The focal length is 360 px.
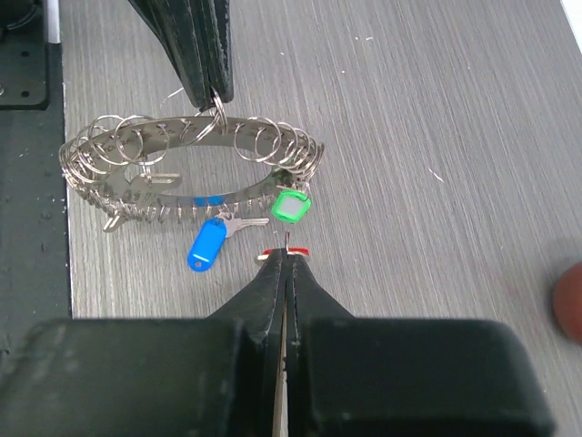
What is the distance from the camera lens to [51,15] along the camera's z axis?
33.6cm

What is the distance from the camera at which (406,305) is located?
1.160 feet

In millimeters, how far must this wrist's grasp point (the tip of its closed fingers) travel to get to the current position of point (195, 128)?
69

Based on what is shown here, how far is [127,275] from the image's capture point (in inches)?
11.61

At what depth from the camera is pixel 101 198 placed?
0.20 metres

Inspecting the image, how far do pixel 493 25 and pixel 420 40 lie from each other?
13.7 centimetres

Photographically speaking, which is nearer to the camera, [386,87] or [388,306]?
[388,306]

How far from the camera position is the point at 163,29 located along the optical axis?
0.13 m

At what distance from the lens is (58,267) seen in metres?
0.28

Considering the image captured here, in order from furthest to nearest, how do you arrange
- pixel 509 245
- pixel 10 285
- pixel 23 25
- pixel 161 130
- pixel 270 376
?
1. pixel 509 245
2. pixel 23 25
3. pixel 10 285
4. pixel 161 130
5. pixel 270 376

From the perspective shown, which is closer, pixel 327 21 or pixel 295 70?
pixel 295 70

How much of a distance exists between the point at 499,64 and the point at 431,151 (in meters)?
0.20

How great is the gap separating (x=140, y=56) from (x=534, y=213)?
1.564ft

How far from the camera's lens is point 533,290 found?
0.40 meters

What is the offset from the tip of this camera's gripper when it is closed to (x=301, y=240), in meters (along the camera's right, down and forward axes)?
(0.012, 0.004, 0.193)

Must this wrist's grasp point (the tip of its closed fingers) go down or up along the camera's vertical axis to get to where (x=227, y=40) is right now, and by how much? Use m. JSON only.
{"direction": "up", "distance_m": 0.081}

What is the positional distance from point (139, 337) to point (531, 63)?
2.073 ft

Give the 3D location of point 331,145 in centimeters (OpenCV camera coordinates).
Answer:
(4.2, -7.7, 37.8)

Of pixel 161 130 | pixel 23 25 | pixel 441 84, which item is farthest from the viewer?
pixel 441 84

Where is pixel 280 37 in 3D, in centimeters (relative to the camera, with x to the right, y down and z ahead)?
(-1.3, -20.2, 39.7)

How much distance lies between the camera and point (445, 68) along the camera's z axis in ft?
1.49

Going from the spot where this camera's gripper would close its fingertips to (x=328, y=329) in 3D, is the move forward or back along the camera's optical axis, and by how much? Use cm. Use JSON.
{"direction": "back", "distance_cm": 11.6}

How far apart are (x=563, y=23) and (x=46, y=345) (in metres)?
0.75

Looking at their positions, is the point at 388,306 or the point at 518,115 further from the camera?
the point at 518,115

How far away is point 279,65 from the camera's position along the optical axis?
15.23 inches

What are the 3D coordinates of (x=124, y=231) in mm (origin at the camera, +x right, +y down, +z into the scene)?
(-144, 12, 303)

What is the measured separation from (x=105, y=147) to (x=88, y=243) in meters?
0.17
